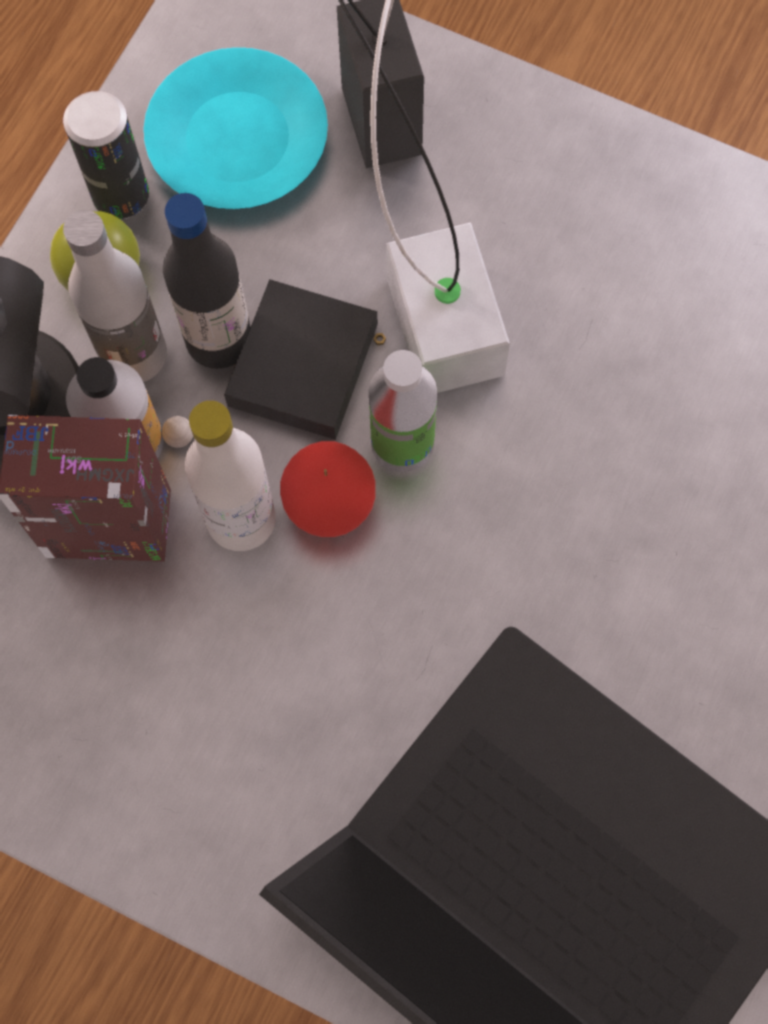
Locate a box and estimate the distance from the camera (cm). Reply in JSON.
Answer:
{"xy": [301, 359], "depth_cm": 135.5}

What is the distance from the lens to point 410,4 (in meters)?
2.28

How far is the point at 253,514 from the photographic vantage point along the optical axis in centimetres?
125.6

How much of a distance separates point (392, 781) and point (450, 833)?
0.203ft

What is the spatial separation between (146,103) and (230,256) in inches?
11.70

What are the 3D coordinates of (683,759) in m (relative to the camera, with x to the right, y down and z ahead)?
(0.242, 0.200, 1.262)

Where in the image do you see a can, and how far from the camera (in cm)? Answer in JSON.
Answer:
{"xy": [107, 154], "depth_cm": 132.2}

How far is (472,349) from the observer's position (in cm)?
130.9

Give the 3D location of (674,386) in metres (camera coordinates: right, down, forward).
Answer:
(0.256, -0.110, 1.374)

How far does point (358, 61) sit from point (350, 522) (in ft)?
1.29

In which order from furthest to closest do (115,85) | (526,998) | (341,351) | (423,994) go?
1. (115,85)
2. (341,351)
3. (526,998)
4. (423,994)

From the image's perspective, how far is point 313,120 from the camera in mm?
1442

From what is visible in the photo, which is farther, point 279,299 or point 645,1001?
point 279,299

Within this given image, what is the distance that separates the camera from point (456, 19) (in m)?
2.27

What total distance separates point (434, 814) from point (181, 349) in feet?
1.53

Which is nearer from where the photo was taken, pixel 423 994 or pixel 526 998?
pixel 423 994

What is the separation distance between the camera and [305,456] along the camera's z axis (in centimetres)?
128.6

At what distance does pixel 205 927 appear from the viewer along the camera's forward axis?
1.24 metres

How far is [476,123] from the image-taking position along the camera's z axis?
145.8 centimetres
